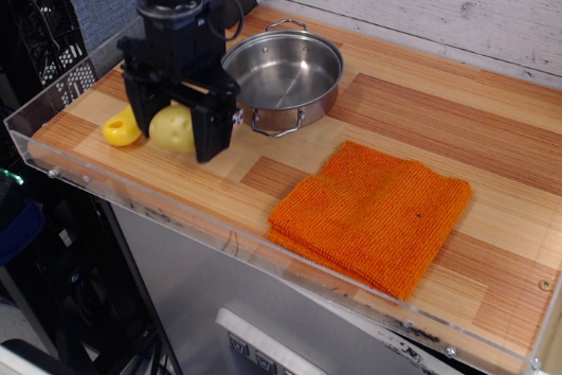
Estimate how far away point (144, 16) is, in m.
0.385
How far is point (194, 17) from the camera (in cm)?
40.1
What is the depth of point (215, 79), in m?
0.411
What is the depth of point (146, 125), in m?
0.462
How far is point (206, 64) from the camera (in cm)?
42.6
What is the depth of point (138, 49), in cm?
43.5
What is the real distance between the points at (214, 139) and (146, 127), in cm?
5.7
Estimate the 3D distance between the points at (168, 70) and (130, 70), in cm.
4.3
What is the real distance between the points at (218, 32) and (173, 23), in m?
0.044
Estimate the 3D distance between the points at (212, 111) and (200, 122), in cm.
1.2
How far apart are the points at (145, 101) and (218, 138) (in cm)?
5.8
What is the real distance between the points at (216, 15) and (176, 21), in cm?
3.9
